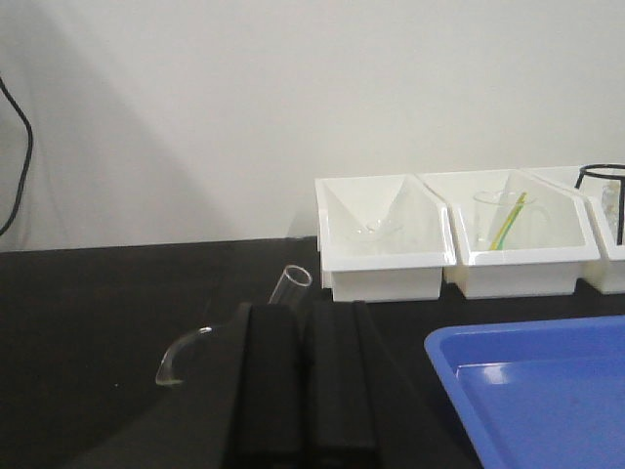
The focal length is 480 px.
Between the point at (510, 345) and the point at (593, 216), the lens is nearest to the point at (510, 345).
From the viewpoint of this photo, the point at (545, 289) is 0.569 m away.
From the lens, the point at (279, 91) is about 0.773 m away.
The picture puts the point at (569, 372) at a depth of 0.427 m.
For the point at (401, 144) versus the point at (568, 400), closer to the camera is the point at (568, 400).
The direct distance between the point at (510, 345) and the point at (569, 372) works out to 0.052 m.
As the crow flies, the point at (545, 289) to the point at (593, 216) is 0.100 m.
